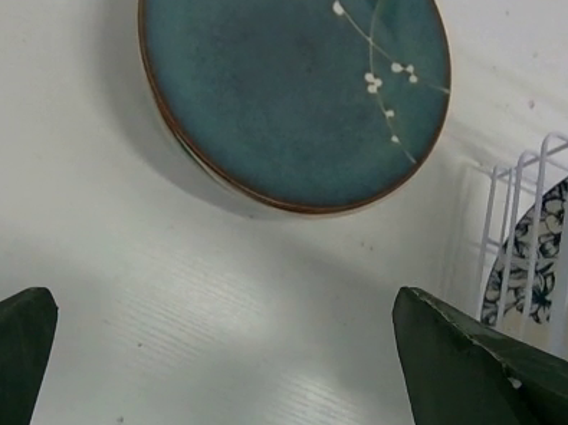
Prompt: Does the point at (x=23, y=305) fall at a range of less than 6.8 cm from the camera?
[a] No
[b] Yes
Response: a

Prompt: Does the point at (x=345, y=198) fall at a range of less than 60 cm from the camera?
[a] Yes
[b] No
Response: a

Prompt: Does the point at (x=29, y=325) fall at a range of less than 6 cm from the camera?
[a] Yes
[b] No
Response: b

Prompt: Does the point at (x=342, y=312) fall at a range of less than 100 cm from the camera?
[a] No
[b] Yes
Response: b

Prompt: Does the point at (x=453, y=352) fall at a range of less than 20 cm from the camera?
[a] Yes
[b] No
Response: a

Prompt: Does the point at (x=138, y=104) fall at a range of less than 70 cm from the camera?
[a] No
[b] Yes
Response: b

